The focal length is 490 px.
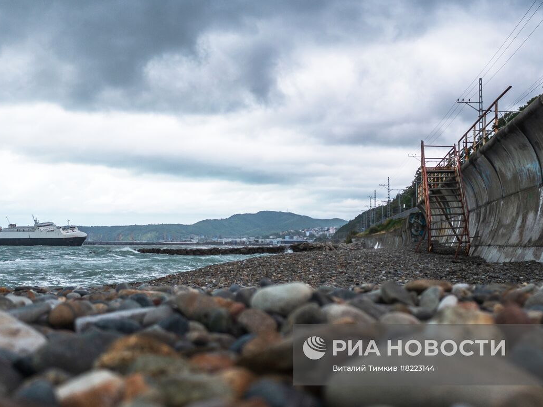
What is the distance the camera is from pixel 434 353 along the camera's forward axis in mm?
1891

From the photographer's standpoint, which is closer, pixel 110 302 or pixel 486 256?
pixel 110 302

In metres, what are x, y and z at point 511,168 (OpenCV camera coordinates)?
(5.83, -0.85, 11.61)

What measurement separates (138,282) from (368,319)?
11.2 meters

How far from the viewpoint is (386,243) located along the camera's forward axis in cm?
3874

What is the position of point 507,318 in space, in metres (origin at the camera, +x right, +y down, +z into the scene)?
(1.04, 0.51, 2.10)

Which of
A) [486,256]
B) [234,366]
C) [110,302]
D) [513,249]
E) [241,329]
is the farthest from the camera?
[486,256]

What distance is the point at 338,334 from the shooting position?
207cm

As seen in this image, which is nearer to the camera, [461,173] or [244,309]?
[244,309]

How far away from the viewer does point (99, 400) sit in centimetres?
148

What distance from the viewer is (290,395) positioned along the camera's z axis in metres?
1.51

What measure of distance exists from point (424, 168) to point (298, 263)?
5.04 m

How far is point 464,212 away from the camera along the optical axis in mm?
14322

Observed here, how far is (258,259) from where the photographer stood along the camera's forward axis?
18.2m

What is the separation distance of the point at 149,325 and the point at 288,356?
1.15 meters

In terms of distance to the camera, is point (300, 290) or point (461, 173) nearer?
point (300, 290)

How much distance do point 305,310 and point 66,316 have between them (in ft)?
4.75

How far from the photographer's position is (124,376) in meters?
1.73

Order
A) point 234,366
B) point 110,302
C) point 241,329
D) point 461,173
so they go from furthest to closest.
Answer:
point 461,173, point 110,302, point 241,329, point 234,366

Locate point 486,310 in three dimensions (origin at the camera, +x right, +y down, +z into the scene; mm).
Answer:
(1305, 653, 2900)

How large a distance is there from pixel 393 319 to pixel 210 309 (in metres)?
1.00

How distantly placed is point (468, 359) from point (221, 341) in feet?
3.95

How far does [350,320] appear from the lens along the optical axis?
2364 millimetres
